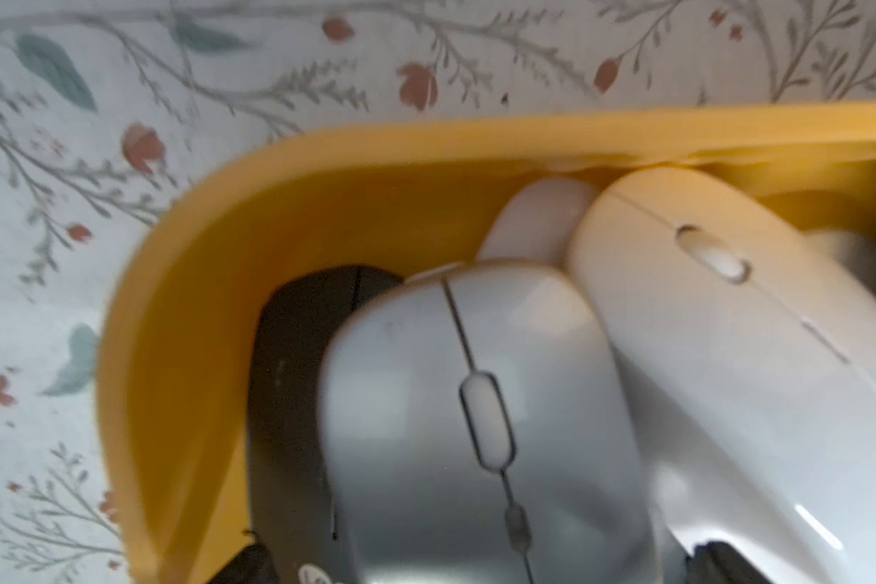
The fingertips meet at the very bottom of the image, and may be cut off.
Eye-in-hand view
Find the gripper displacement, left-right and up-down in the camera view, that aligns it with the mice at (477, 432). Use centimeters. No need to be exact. 0 cm to the left, 3 cm up
